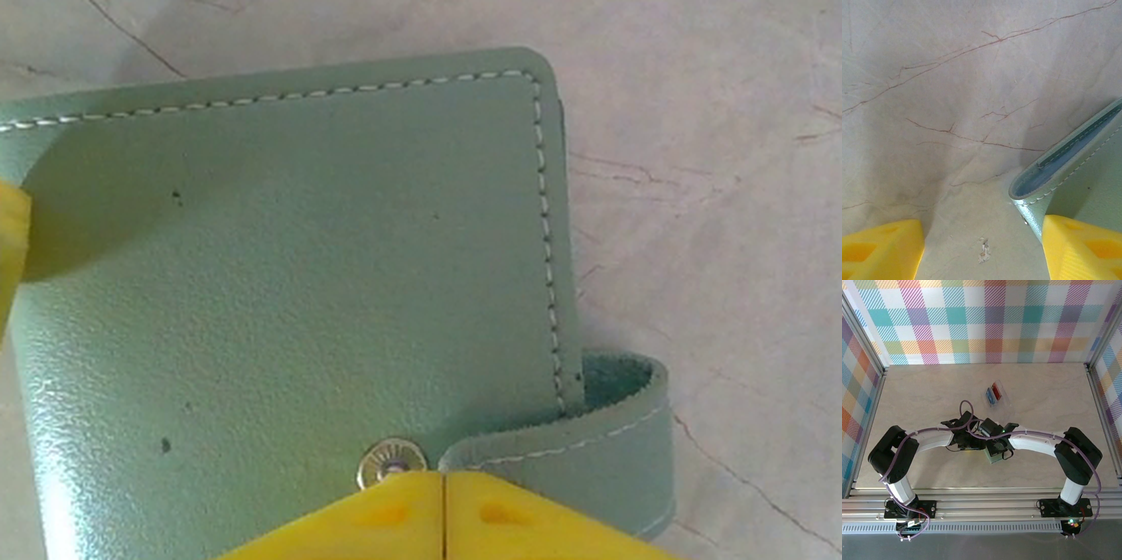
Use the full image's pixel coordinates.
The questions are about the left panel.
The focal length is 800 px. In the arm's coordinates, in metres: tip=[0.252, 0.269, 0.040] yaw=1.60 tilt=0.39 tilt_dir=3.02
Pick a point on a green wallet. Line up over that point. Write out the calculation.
Green wallet: at (301, 277)
Where the gripper would land: (438, 482)
Gap right in the picture ≈ -0.017 m
Gap up in the picture ≈ 0.027 m
Picture right, in the arm's axes = (cos(yaw), sin(yaw)) = (cos(1.60), sin(1.60)) = (-0.029, 1.000)
Picture up, in the arm's axes = (-sin(yaw), cos(yaw)) = (-1.000, -0.029)
Move = gap right * picture right + gap up * picture up = -0.017 * (-0.029, 1.000) + 0.027 * (-1.000, -0.029) = (-0.027, -0.018) m
Target = tip + move = (0.252, 0.269) + (-0.027, -0.018) = (0.225, 0.251) m
Distance to move = sqrt((-0.027)^2 + (-0.018)^2) = 0.032 m
Lined up to begin with (within 0.02 m)? 0.032 >= 0.02, so no
